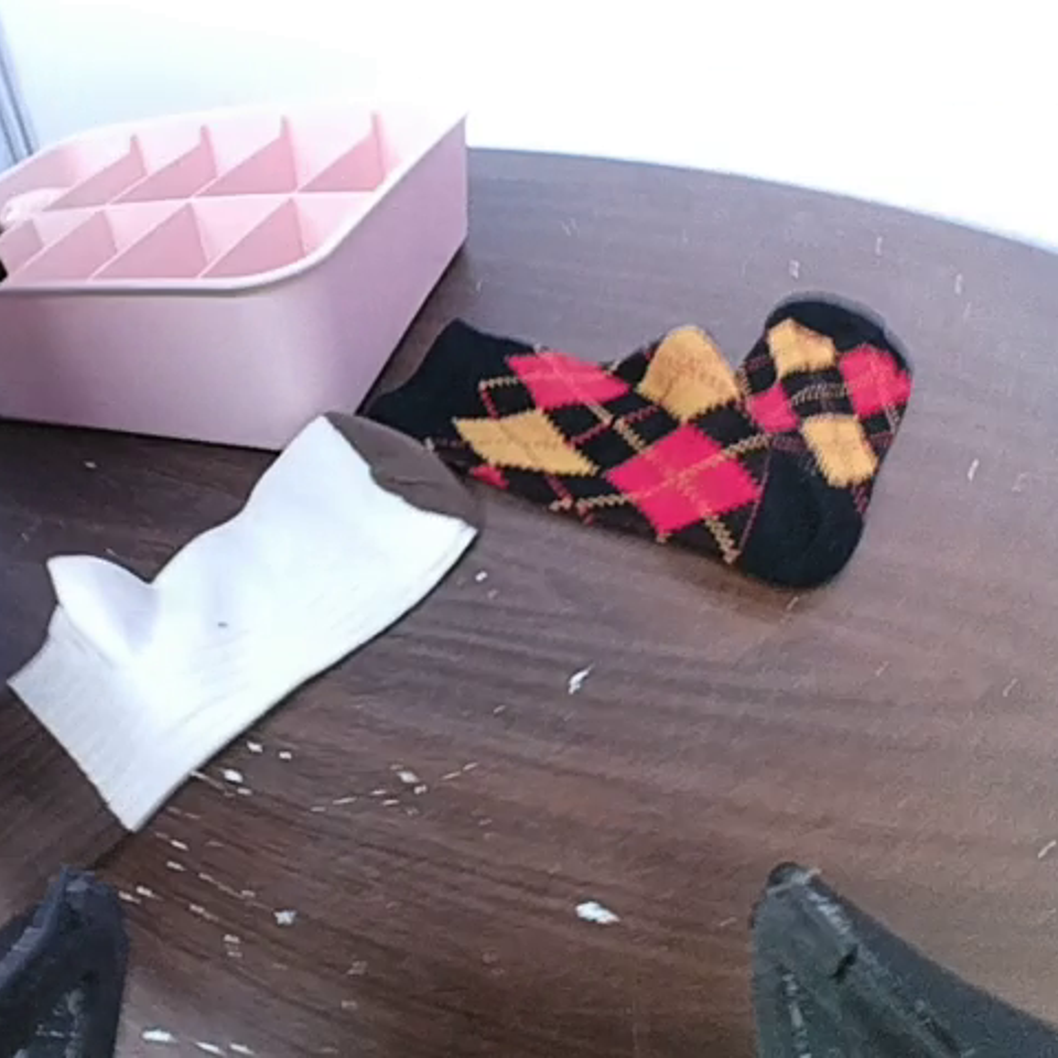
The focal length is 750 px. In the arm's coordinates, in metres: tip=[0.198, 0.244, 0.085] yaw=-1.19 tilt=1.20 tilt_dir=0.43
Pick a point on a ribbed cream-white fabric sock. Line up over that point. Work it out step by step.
Ribbed cream-white fabric sock: pixel (150, 673)
Spot straight below the gripper: (475, 1005)
Error right in the picture ≈ -0.099 m
Error up in the picture ≈ 0.100 m
Picture right, in the arm's axes = (cos(yaw), sin(yaw)) = (cos(-1.19), sin(-1.19)) = (0.372, -0.928)
Picture up, in the arm's axes = (-sin(yaw), cos(yaw)) = (0.928, 0.372)
Move = error right × picture right + error up × picture up = -0.099 × (0.372, -0.928) + 0.100 × (0.928, 0.372) = (0.056, 0.129) m
Target = tip + move = (0.198, 0.244) + (0.056, 0.129) = (0.254, 0.373) m
Length of the move = √(0.056² + 0.129²) = 0.141 m
Lined up before the move (within 0.02 m)? 0.141 ≥ 0.02, so no
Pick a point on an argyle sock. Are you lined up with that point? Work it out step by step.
Argyle sock: pixel (655, 441)
Spot straight below the gripper: (475, 1005)
Error right in the picture ≈ 0.072 m
Error up in the picture ≈ 0.171 m
Picture right, in the arm's axes = (cos(yaw), sin(yaw)) = (cos(-1.19), sin(-1.19)) = (0.372, -0.928)
Picture up, in the arm's axes = (-sin(yaw), cos(yaw)) = (0.928, 0.372)
Move = error right × picture right + error up × picture up = 0.072 × (0.372, -0.928) + 0.171 × (0.928, 0.372) = (0.185, -0.003) m
Target = tip + move = (0.198, 0.244) + (0.185, -0.003) = (0.383, 0.241) m
Length of the move = √(0.185² + (-0.003)²) = 0.185 m
Lined up (within 0.02 m)? 0.185 ≥ 0.02, so no
